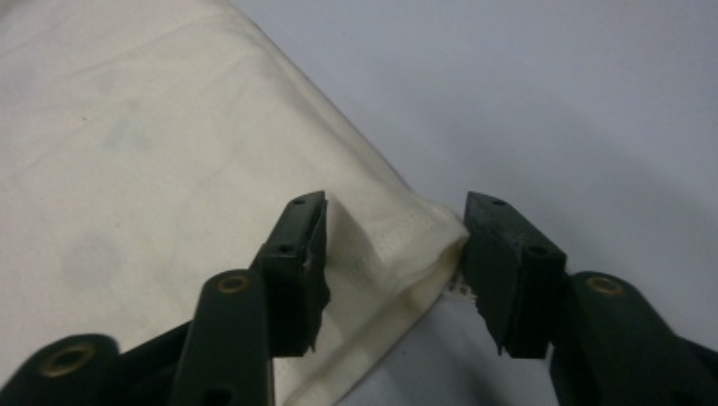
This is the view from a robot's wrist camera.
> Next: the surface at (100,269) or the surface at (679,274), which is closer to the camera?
The surface at (679,274).
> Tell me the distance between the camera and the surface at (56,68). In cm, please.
17.7 cm.
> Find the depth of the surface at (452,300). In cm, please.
9.8 cm.
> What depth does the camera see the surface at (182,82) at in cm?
16.0 cm.
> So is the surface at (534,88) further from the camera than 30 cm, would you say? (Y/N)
N.
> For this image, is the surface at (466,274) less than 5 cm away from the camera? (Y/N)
N.
